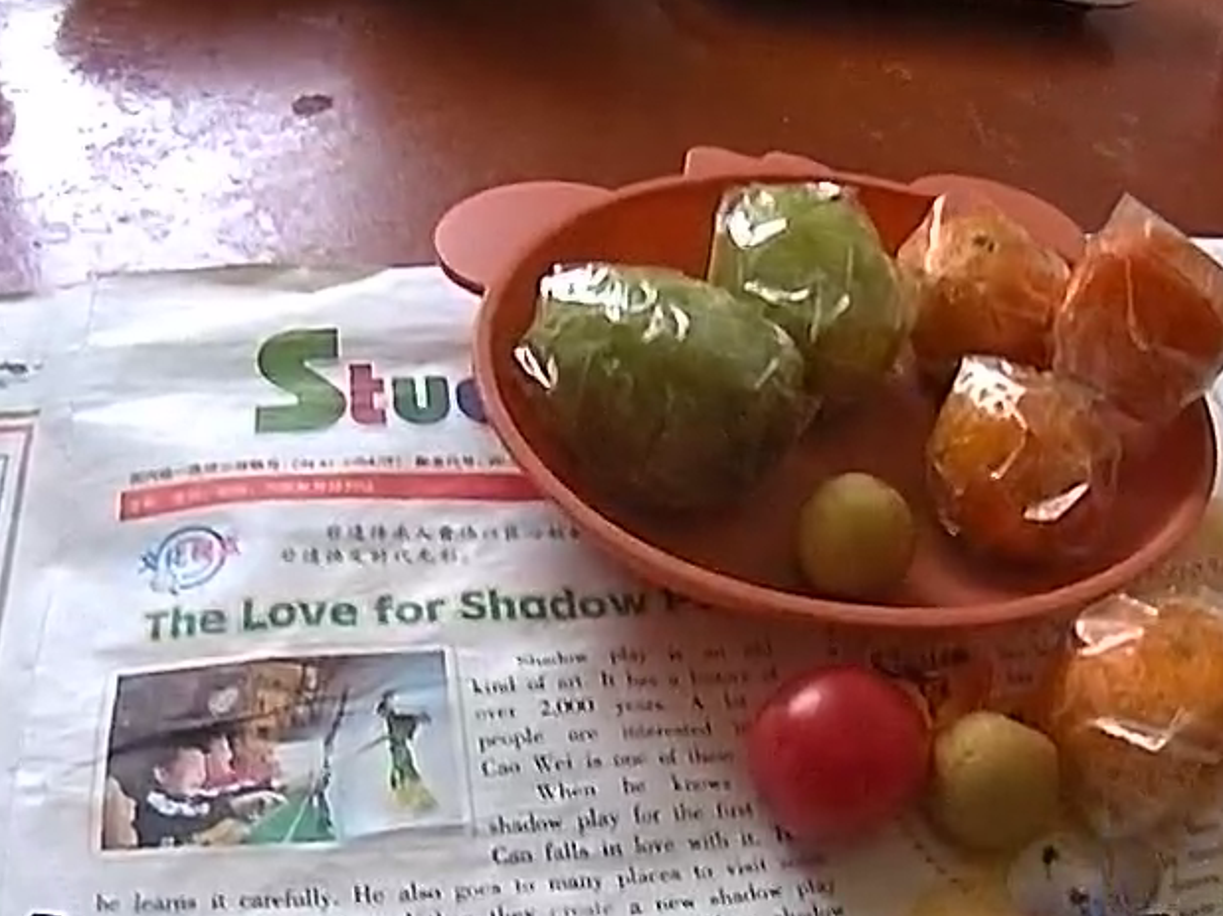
If you counted objects on each side of the photo's vertical midline, which side's count, right or left, would leave out the small green fruit at x=992, y=780?

left

Treated as a south-up map, would the small yellow-green fruit at x=857, y=531 lie to the north of the small green fruit at x=992, y=780?

no

